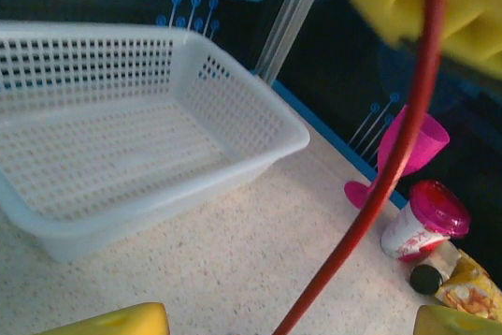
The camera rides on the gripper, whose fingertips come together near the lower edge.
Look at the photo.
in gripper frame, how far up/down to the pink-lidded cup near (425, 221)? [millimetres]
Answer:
down 180 millimetres
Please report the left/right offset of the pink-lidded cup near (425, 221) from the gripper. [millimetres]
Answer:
right 178 millimetres
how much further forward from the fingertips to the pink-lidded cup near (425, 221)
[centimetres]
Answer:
around 34.5 centimetres
